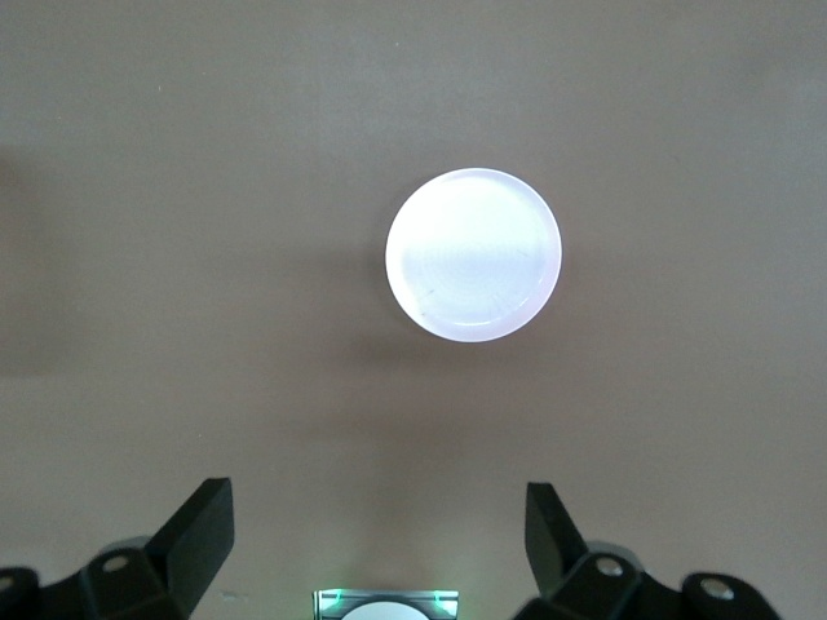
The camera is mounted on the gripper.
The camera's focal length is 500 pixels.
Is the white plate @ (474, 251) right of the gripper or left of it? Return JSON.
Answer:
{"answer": "right"}
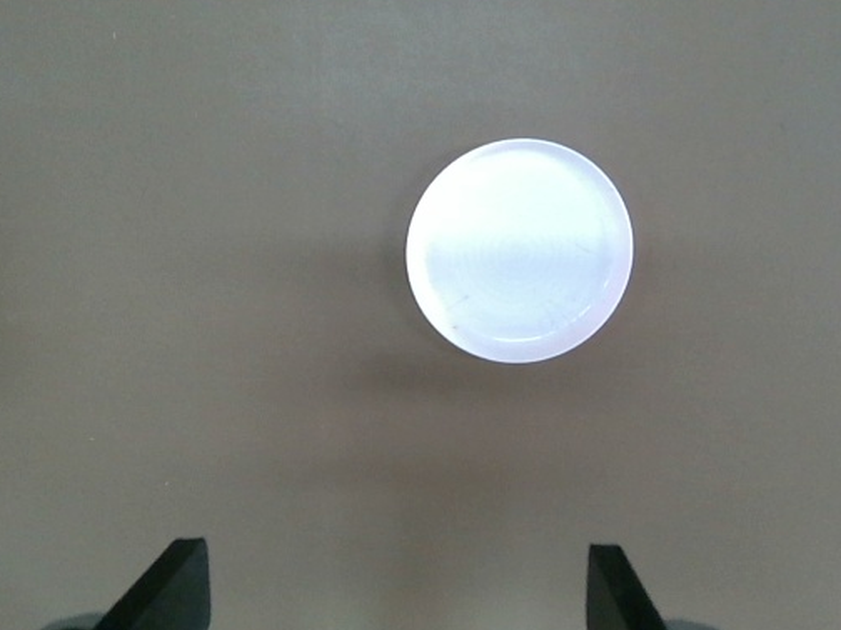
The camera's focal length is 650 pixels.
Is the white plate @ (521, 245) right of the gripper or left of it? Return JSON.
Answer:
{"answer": "right"}
